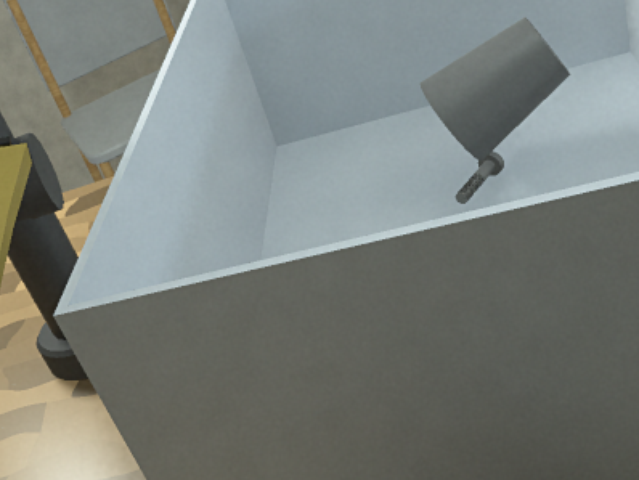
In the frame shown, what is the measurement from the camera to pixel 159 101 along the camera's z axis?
666 millimetres

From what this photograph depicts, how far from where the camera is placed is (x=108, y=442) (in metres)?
0.697

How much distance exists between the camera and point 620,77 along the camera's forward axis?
943mm

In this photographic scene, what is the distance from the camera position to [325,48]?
0.987 m

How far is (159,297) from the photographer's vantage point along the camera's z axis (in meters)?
0.433

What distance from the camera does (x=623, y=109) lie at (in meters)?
0.888

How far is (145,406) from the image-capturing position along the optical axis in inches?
18.60

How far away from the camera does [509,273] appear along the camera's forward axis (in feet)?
1.379
